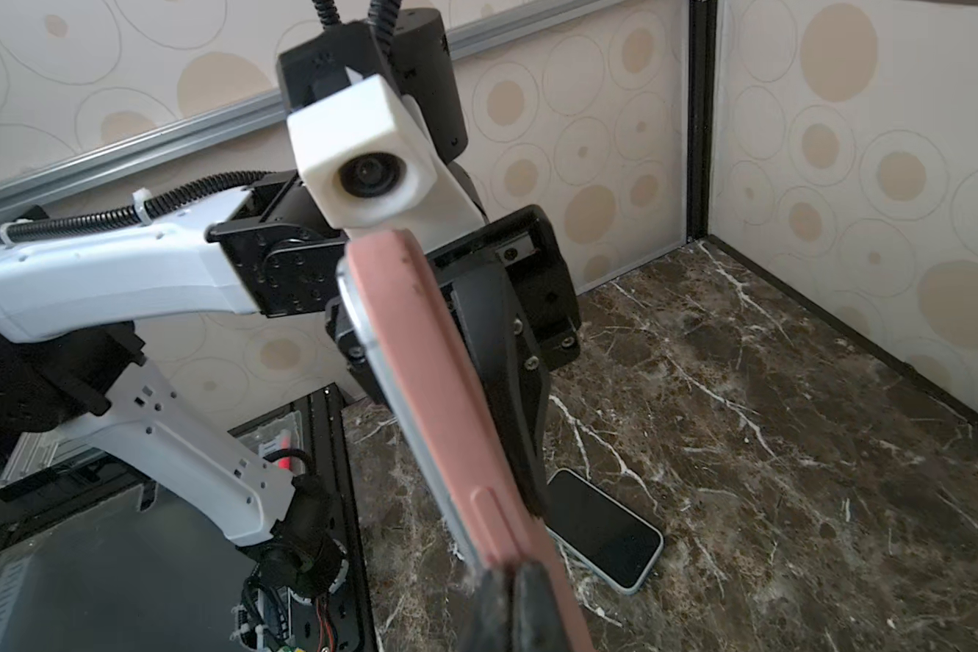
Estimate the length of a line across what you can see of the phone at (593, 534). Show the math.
True span: about 7.4 cm
Endpoints: (578, 557), (617, 501)
Span in the image = sqrt((617 - 578)^2 + (557 - 501)^2) = 68 px
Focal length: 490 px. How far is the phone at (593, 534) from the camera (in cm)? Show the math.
Depth = focal length * true span / span in the image = 490 * 7.4 / 68 = 53.3 cm
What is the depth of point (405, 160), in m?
0.143
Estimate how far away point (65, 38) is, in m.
0.501
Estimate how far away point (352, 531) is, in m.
0.633
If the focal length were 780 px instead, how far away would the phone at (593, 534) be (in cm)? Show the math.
Depth = focal length * true span / span in the image = 780 * 7.4 / 68 = 84.9 cm
